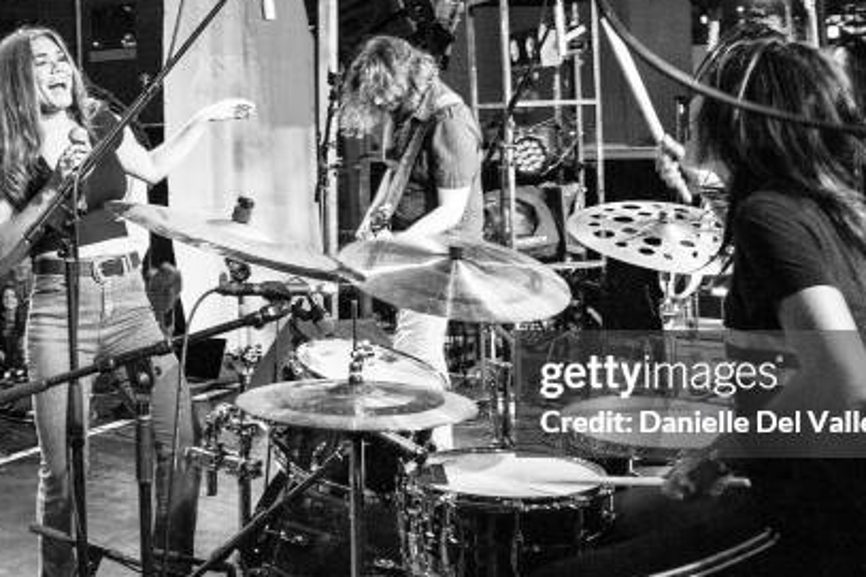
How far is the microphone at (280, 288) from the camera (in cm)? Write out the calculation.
Edges: (216, 292), (330, 293)
Actual size parallel to the image plane ≈ 30.7 cm
Apparent size = √((330 − 216)² + (293 − 292)²) = 114 px
Focal length ≈ 960 px
Depth = focal length × actual size / apparent size = 960 × 30.7 / 114 = 258.5 cm
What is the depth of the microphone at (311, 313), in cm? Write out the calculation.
Edges: (313, 294), (313, 337)
Actual size parallel to the image plane ≈ 12.2 cm
Apparent size = 337 − 294 = 43 px
Depth = focal length × actual size / apparent size = 960 × 12.2 / 43 = 272.4 cm
